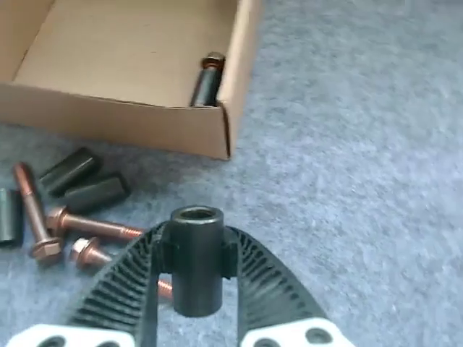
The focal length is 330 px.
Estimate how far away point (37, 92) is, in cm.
19.2
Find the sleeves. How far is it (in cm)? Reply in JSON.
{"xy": [98, 194], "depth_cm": 20.6}
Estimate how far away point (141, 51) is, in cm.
26.8
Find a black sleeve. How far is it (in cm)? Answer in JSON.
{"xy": [196, 260], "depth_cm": 11.2}
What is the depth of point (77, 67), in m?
0.263
